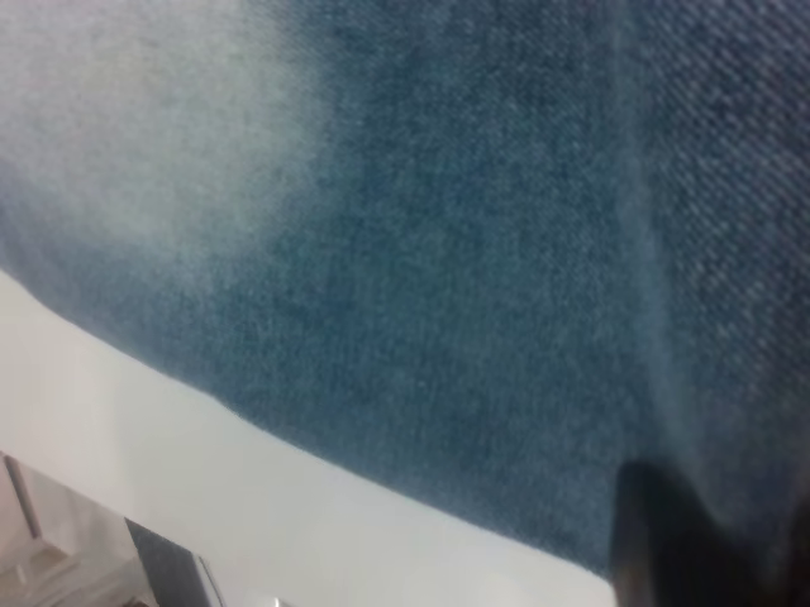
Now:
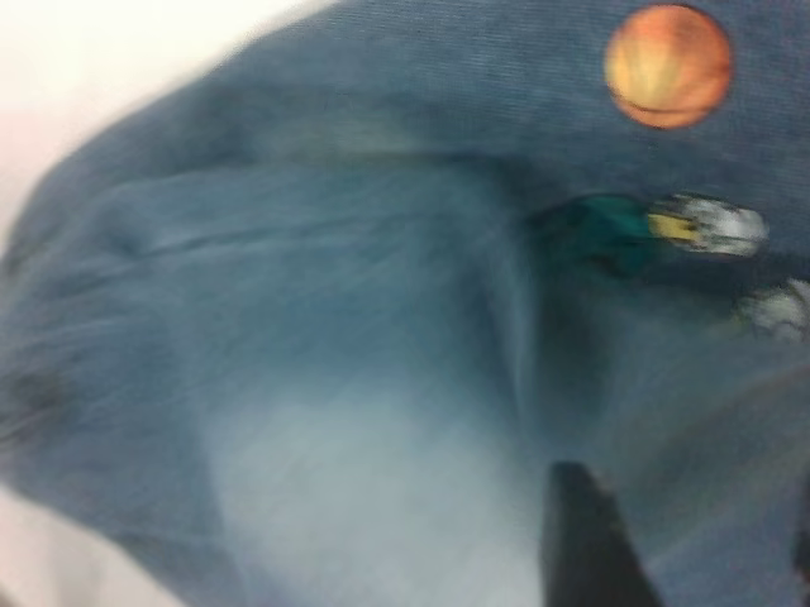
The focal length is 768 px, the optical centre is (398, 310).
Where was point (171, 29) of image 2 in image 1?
out of view
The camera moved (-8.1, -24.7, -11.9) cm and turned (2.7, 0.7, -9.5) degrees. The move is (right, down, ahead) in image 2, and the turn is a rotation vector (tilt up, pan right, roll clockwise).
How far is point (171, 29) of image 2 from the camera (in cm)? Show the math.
Match in image 1: out of view, so can't triangulate
Depth by eye ≈ 30.7 cm
